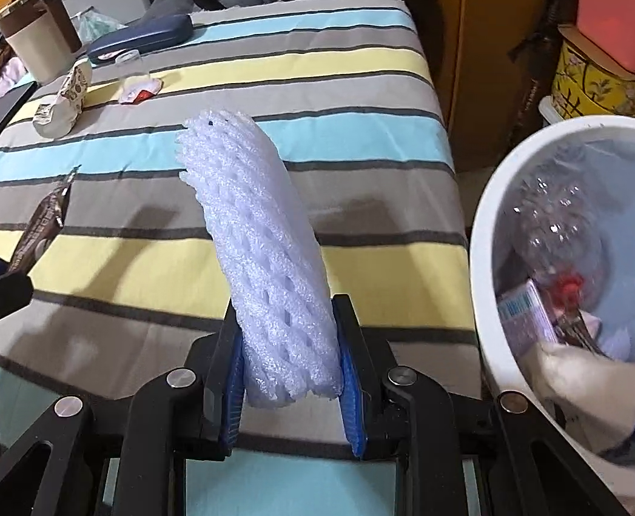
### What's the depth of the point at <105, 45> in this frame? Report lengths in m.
Somewhere near 0.351 m.

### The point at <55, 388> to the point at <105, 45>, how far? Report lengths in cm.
It comes to 40.6 cm.

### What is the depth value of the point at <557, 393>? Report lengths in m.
I'd estimate 0.172 m.

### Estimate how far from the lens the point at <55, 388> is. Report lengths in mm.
It's roughly 155 mm from the lens.

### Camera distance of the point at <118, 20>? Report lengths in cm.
It's roughly 68.0 cm from the lens.

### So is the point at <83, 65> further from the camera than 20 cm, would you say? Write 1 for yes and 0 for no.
1

